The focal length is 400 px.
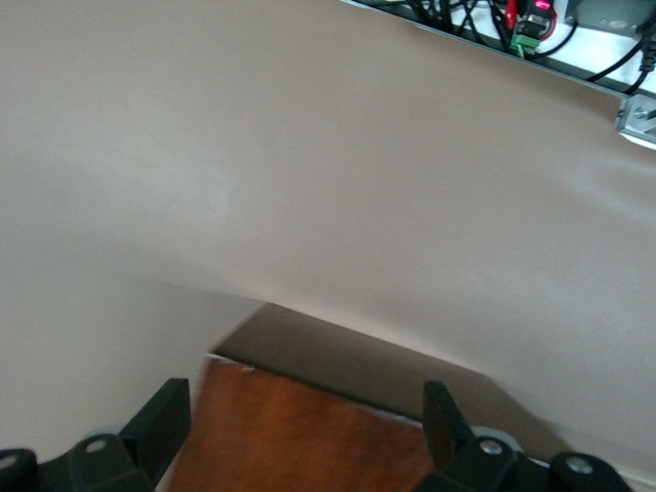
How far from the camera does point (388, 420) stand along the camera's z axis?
0.239m

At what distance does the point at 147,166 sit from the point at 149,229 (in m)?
0.072

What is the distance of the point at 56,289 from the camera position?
45.7cm

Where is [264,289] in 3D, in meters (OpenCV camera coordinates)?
(-0.076, 0.045, 0.454)

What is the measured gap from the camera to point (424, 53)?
0.450 m

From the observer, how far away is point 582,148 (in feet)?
1.470

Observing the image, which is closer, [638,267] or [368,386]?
[368,386]

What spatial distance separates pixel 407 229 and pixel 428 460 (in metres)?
0.263

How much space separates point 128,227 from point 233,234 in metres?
0.122

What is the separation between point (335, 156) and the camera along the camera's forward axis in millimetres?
452

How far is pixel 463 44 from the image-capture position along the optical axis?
45.0 cm

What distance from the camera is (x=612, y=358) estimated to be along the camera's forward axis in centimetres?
44.8

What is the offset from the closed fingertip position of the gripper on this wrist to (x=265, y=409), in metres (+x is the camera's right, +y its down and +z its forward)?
(-0.029, 0.034, 0.075)

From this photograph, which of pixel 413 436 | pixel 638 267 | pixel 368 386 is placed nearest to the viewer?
pixel 413 436

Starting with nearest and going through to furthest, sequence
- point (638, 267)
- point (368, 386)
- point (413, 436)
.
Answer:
point (413, 436)
point (368, 386)
point (638, 267)

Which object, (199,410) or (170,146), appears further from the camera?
(170,146)

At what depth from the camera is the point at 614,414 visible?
1.473 ft

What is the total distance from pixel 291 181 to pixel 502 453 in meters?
0.385

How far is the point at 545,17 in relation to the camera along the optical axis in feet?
1.437

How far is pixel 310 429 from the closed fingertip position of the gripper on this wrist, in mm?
88

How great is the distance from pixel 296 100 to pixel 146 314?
11.80 inches

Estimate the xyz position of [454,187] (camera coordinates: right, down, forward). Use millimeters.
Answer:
(140, -72, 450)

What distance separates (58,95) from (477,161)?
0.487 metres

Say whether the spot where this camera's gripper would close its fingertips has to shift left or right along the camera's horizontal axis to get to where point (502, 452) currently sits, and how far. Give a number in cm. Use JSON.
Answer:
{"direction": "right", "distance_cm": 5.5}

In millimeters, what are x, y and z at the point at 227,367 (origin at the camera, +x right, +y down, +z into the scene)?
(-63, 71, 240)

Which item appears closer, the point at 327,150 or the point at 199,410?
the point at 199,410

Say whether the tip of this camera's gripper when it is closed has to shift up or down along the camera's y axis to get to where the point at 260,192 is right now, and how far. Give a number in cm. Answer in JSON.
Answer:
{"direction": "up", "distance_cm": 12.9}
